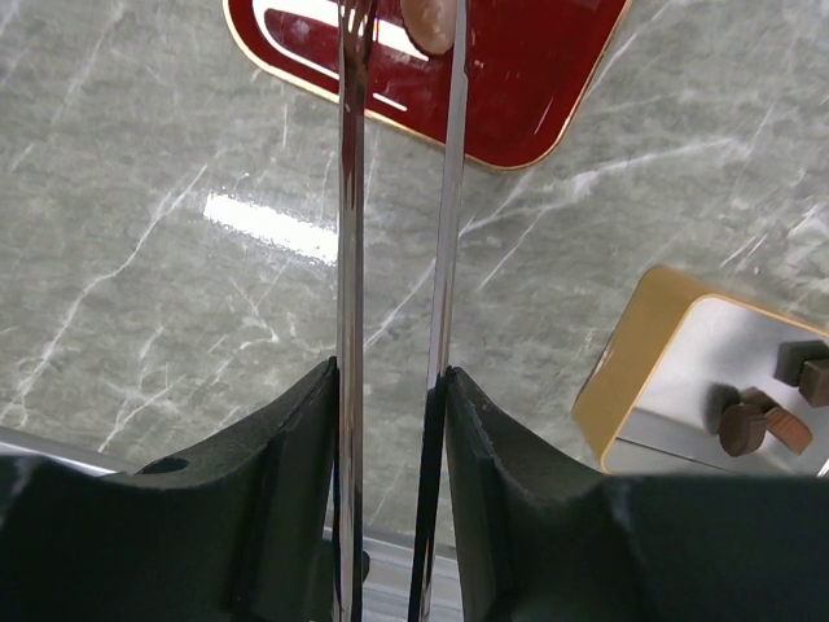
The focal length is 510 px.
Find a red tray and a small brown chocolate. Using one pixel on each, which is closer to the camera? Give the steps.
Red tray: pixel (536, 51), depth ≈ 24.6 cm
Small brown chocolate: pixel (744, 424), depth ≈ 30.9 cm
Compare the depths: 24.6 < 30.9
Closer to the camera: red tray
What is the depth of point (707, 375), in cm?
31.8
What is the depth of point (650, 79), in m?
0.26
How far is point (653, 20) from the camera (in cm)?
24.6
